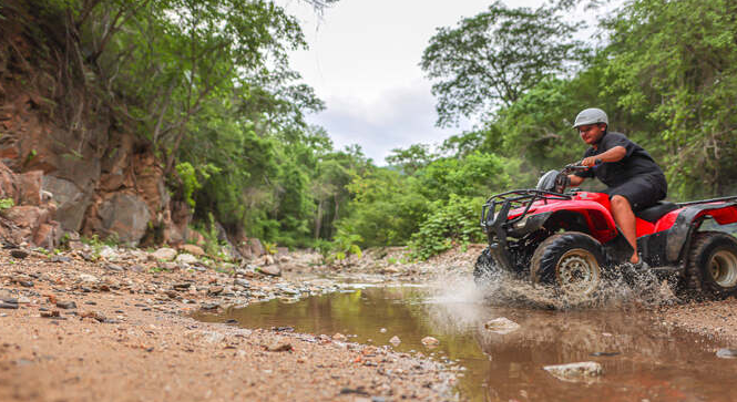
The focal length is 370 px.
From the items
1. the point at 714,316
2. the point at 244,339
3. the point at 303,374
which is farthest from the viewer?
the point at 714,316

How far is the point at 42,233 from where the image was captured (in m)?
5.83

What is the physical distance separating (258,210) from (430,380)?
2082 cm

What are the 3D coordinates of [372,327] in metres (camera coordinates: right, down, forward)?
(0.03, 1.02, 2.91)

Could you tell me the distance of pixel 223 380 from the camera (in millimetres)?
1291

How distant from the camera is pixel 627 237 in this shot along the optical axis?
361 cm

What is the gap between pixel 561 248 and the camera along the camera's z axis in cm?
330

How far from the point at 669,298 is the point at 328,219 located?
38.5m

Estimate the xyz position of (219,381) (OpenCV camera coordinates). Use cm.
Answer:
(-52, 64, 127)

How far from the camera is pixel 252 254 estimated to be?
2001 cm

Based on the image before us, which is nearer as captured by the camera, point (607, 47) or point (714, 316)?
point (714, 316)

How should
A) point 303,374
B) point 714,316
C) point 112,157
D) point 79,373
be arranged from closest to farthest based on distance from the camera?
point 79,373, point 303,374, point 714,316, point 112,157

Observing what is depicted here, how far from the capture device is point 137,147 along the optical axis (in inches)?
449

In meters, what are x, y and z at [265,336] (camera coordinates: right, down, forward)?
(-0.67, 0.88, 2.35)

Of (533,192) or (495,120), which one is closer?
(533,192)

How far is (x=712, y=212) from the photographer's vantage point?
3.84m

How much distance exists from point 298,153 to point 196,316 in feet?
112

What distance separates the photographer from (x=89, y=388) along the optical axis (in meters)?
1.01

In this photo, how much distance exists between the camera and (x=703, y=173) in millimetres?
9365

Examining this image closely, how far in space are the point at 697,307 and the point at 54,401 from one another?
4509 mm

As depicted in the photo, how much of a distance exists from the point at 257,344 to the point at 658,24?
11729 mm

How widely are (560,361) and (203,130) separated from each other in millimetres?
14575
